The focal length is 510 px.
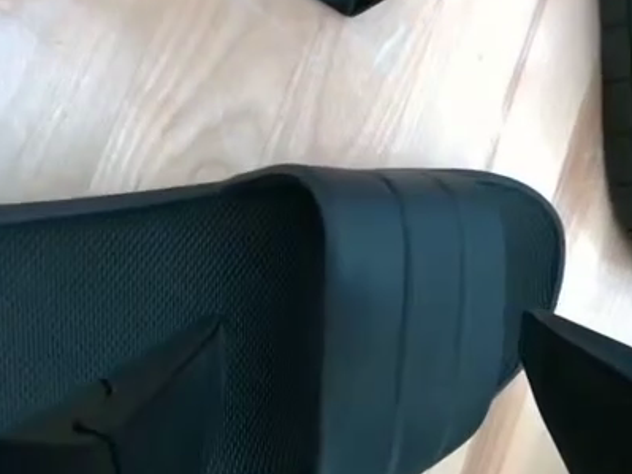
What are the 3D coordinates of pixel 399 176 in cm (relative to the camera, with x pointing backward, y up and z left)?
(-14.2, 1.7, -2.3)

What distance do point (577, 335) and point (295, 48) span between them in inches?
5.18

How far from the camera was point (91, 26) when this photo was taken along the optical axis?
148 mm

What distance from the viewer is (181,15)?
159 mm

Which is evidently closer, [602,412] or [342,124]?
[602,412]

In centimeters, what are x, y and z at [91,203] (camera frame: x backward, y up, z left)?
(-14.3, 0.9, 6.2)

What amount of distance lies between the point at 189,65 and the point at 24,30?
45 millimetres

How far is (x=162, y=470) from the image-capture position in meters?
0.073

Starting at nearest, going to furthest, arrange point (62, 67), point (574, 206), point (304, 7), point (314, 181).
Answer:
point (314, 181)
point (62, 67)
point (304, 7)
point (574, 206)

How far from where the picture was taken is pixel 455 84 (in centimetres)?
21.0

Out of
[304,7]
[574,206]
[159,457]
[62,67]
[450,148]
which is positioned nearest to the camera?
[159,457]

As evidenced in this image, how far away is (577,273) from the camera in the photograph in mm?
251

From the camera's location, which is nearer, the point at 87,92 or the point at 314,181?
the point at 314,181

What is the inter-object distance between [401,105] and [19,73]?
128mm

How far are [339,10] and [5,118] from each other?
11.3 cm

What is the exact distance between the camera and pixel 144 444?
6.8 cm

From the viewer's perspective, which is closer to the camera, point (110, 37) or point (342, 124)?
point (110, 37)

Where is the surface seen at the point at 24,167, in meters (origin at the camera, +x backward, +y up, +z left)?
(-0.144, 0.019, 0.081)

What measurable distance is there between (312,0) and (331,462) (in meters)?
0.148

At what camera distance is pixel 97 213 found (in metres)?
0.142

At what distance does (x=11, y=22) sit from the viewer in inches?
5.49

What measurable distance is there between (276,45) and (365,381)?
0.373 feet

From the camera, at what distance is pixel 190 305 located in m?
0.155
